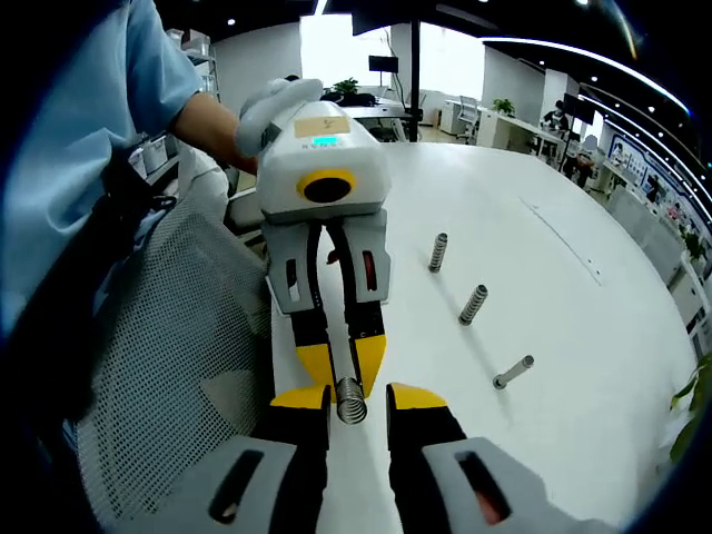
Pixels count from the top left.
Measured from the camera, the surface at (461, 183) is 0.506 metres away.
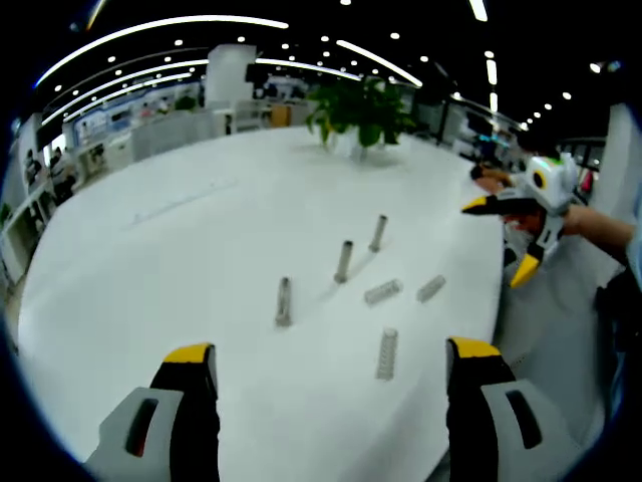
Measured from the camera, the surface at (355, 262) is 0.292 metres away.
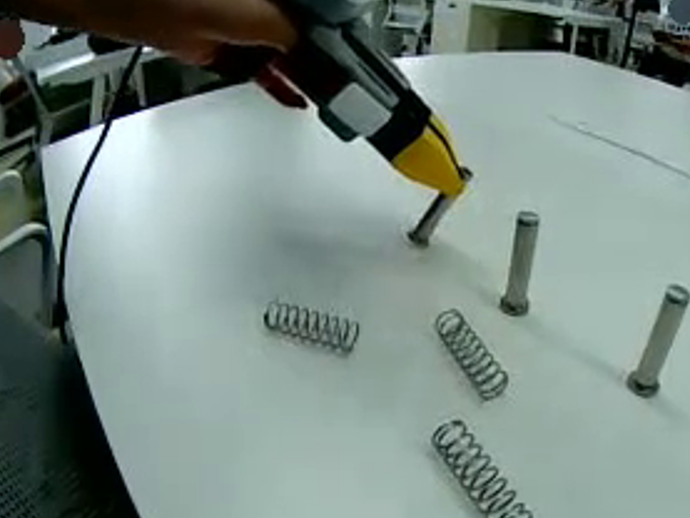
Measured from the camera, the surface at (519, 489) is 0.180 metres away.
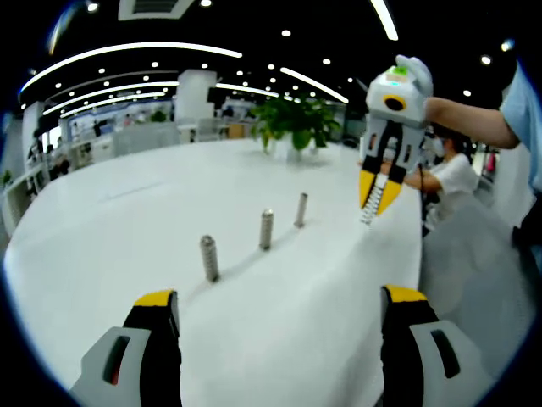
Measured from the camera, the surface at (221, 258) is 0.216 metres away.
